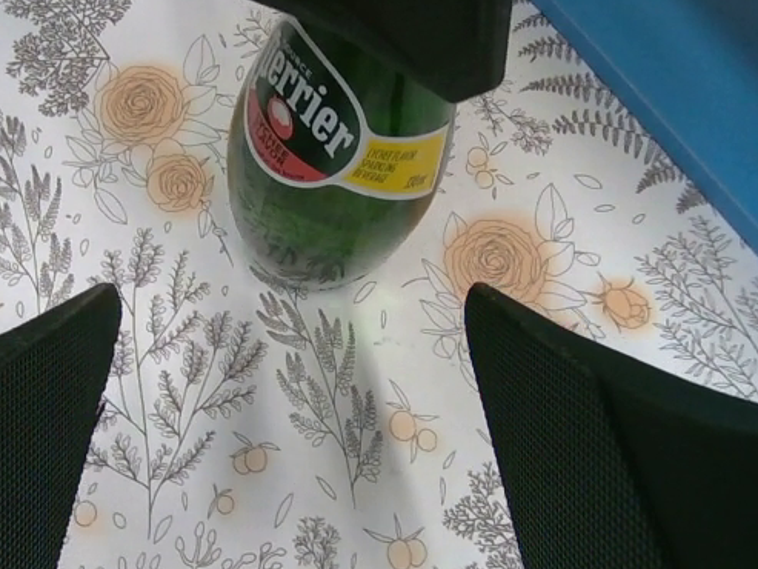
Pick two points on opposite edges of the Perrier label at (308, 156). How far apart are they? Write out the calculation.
True size ≈ 5.9 cm
Edges: (233, 116), (420, 217)
Apparent size = sqrt((420 - 233)^2 + (217 - 116)^2) = 213 px
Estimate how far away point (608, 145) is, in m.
0.269
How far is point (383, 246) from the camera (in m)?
0.175
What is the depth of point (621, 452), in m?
0.077
